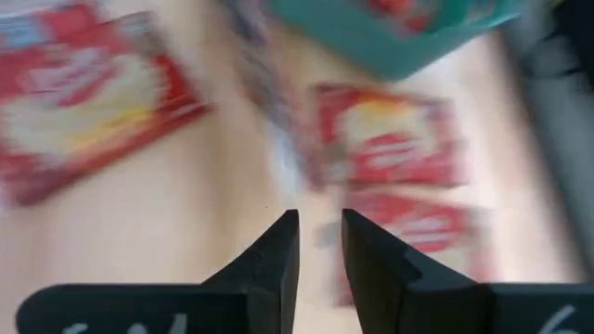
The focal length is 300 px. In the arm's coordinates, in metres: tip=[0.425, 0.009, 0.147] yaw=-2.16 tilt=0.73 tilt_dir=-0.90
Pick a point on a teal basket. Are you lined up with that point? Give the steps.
Teal basket: at (332, 21)
Where the gripper would land, going straight down: (257, 249)
Offset right in the image ≈ 0.052 m
Offset up in the image ≈ 0.206 m
Image right, in the arm's axes = (cos(yaw), sin(yaw)) = (cos(-2.16), sin(-2.16)) = (-0.556, -0.831)
Image up, in the arm's axes = (-sin(yaw), cos(yaw)) = (0.831, -0.556)
Move = offset right · image right + offset up · image up = 0.052 · (-0.556, -0.831) + 0.206 · (0.831, -0.556) = (0.142, -0.158) m
Target = tip + move = (0.425, 0.009) + (0.142, -0.158) = (0.567, -0.149) m
Length of the move = √(0.142² + (-0.158)²) = 0.212 m
Lined up (within 0.02 m)? 0.212 ≥ 0.02, so no
